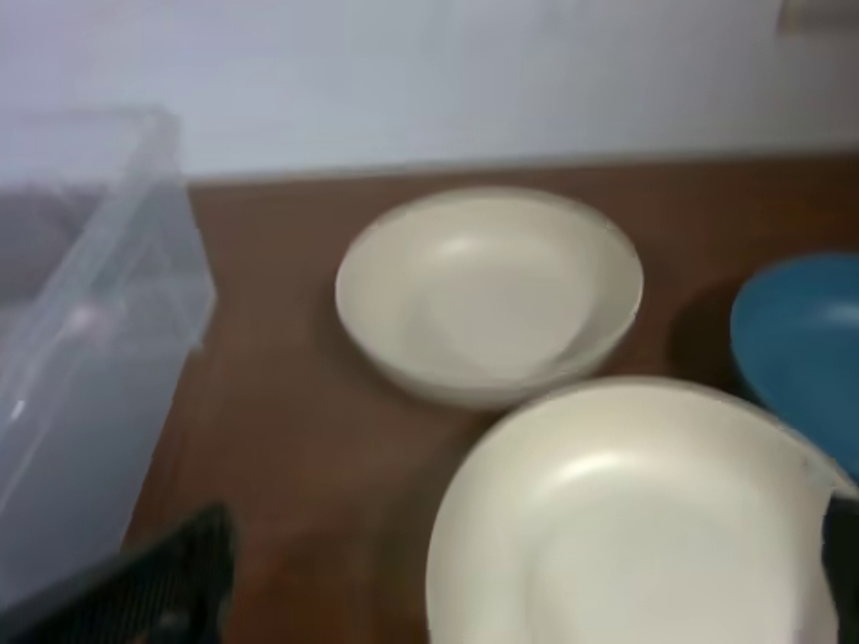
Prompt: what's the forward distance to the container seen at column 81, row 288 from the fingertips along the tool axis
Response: 0.16 metres

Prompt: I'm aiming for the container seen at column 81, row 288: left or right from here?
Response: left

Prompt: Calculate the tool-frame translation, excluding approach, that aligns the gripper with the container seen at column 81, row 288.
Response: left by 0.19 metres; down by 0.02 metres

